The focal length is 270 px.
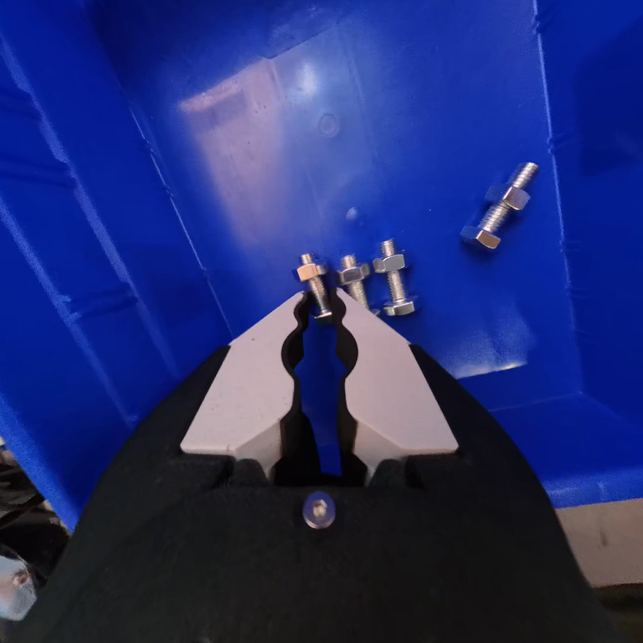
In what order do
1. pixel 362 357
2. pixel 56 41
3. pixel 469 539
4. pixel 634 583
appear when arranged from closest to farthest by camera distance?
pixel 469 539, pixel 362 357, pixel 56 41, pixel 634 583

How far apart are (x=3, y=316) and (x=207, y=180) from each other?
0.338 ft

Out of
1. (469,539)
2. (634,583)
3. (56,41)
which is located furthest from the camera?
(634,583)

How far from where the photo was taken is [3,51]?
0.091 metres

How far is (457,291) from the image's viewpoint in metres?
0.145

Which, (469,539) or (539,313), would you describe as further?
(539,313)

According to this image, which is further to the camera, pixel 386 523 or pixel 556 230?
pixel 556 230

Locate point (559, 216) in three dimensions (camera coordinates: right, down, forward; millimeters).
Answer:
(113, -50, 128)

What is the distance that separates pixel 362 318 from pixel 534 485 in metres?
0.069

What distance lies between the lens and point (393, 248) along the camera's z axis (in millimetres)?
137

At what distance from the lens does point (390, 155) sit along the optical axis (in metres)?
0.130

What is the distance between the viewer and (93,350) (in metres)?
0.095

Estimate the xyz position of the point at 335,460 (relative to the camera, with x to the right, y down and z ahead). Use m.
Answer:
(0.009, 0.087, 0.171)

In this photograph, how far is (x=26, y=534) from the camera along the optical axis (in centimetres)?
23.9

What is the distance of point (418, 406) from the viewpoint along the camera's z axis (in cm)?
7.3

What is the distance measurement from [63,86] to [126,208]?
0.156ft

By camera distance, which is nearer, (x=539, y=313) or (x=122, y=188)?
(x=122, y=188)

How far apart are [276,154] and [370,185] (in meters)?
0.050

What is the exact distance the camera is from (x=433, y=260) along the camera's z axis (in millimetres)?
142

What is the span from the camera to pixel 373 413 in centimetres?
7.1

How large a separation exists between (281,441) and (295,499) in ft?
0.067

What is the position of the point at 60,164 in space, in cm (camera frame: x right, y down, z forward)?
(-9.6, -5.8, 10.0)

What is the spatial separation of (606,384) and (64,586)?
198 millimetres
